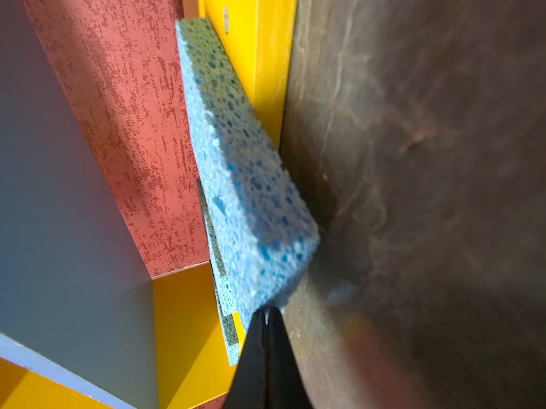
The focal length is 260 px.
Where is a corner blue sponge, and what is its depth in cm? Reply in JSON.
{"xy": [232, 147], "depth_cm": 8.2}
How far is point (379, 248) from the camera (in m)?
0.060
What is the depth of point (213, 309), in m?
0.454
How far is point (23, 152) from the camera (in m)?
0.164
